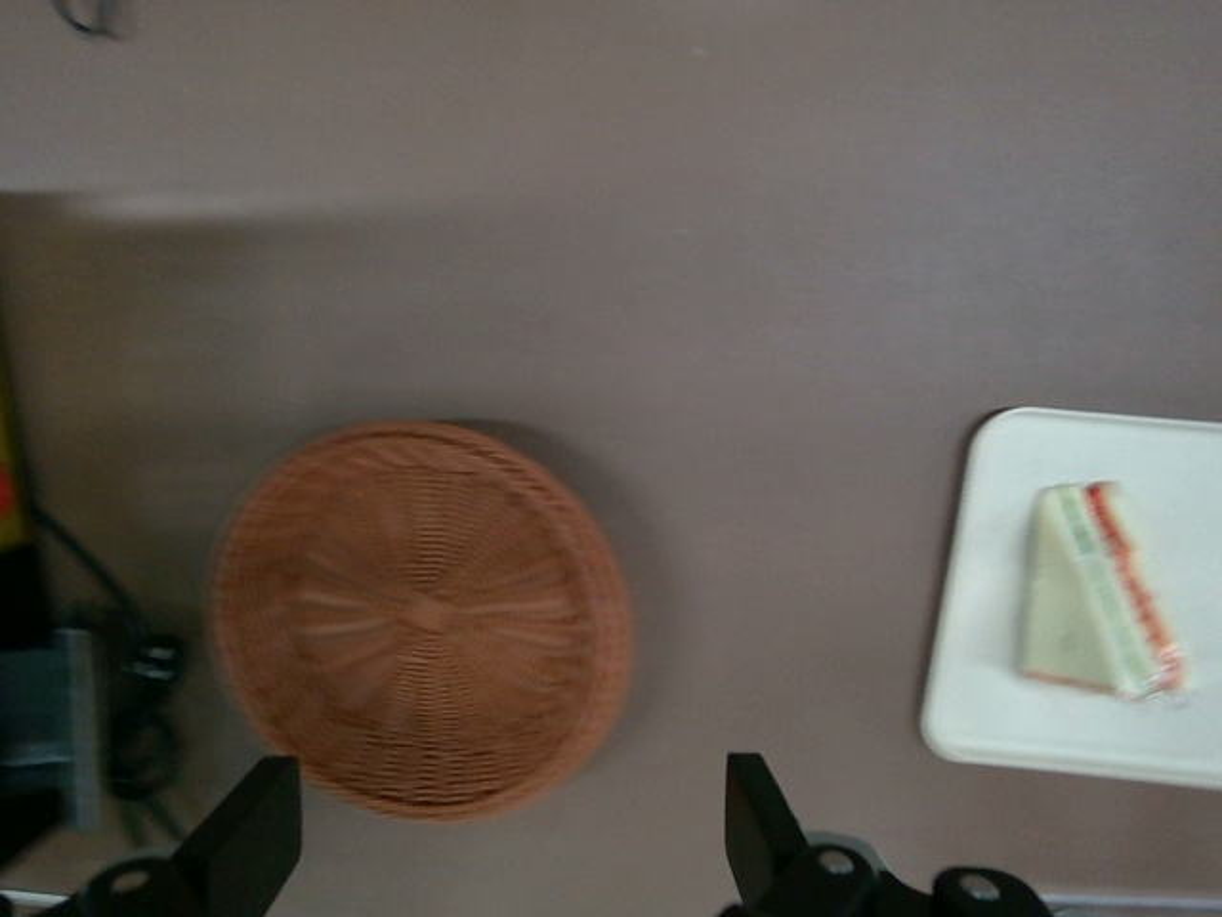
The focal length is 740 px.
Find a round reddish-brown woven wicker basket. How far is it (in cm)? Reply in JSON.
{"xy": [421, 616], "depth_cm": 54.2}
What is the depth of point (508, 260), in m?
0.509
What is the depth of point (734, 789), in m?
0.137
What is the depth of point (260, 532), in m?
0.507
